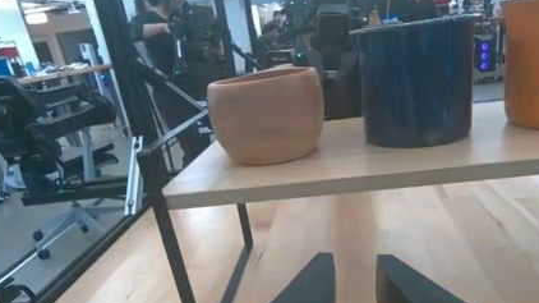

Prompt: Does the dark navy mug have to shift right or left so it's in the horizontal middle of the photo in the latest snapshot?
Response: left

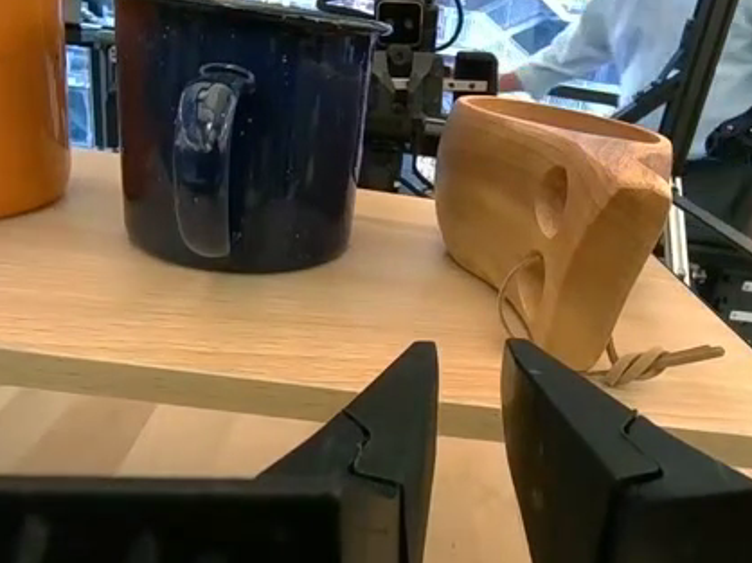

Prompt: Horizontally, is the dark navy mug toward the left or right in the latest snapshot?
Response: left

